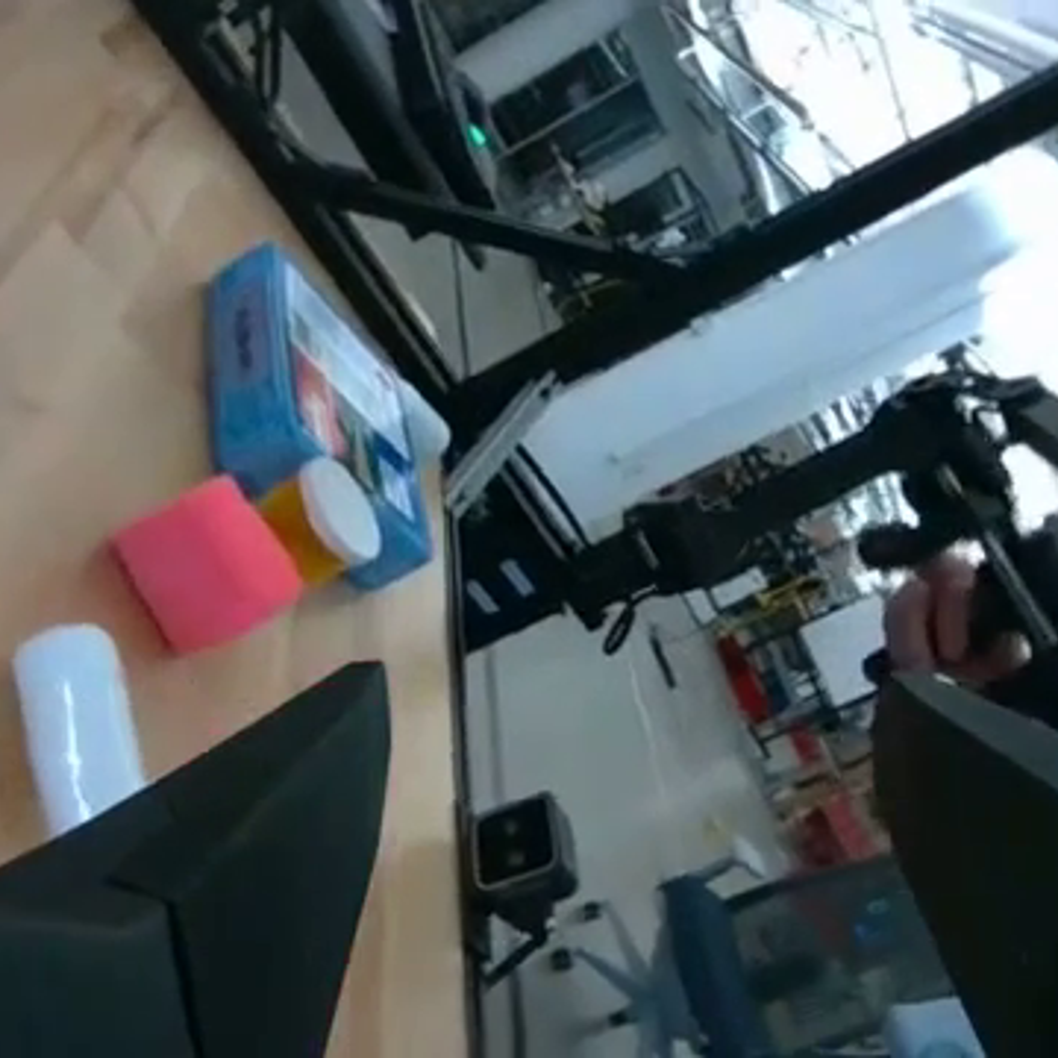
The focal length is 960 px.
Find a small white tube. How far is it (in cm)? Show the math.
Position in the image: (72, 677)
Opposite edges: (28, 736), (129, 716)
Apparent size = √((129 − 28)² + (736 − 716)²) = 103 px
Real size ≈ 2.9 cm
Depth = focal length × real size ÷ apparent size = 960 × 2.9 ÷ 103 = 27.0 cm
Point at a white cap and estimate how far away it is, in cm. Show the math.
Position in the image: (339, 504)
Opposite edges: (323, 459), (358, 565)
Apparent size = √((358 − 323)² + (565 − 459)²) = 112 px
Real size ≈ 4.9 cm
Depth = focal length × real size ÷ apparent size = 960 × 4.9 ÷ 112 = 42.0 cm
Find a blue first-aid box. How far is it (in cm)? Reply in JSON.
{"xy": [307, 392], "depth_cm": 47.8}
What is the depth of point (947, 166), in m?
0.620
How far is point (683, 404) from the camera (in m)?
4.059
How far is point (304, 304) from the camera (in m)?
0.522
